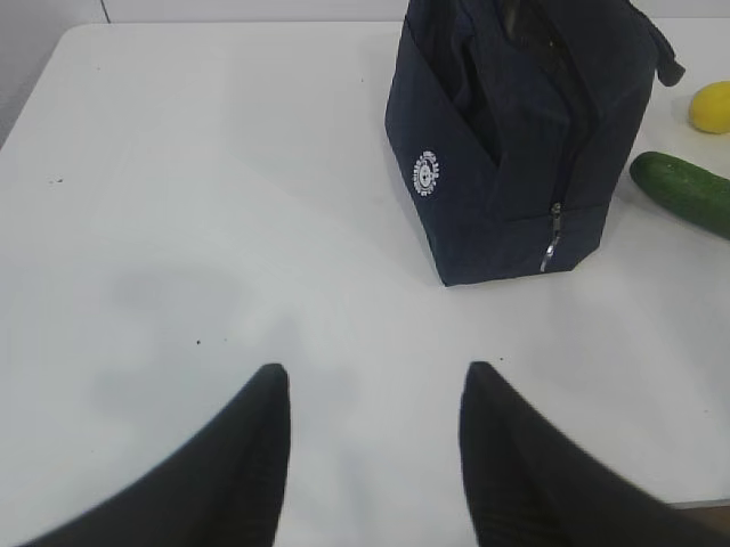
Sweeping left in the camera image, does the gripper travel away from or toward the dark green cucumber seen at (688, 190)?
A) toward B) away from
Answer: B
Within the frame, could more equal-width items be lined up side by side to the right of the dark green cucumber seen at (688, 190) than to its left?
A) yes B) no
Answer: B
Suppose the image is mirrored across its horizontal midline. Is the bag seen at (518, 101) then right or left of centre?
A) left B) right
Answer: B
Someone directly behind the camera, looking where it looks, wants to face the bag seen at (518, 101). Should they turn right or left?
A) right B) left
Answer: A
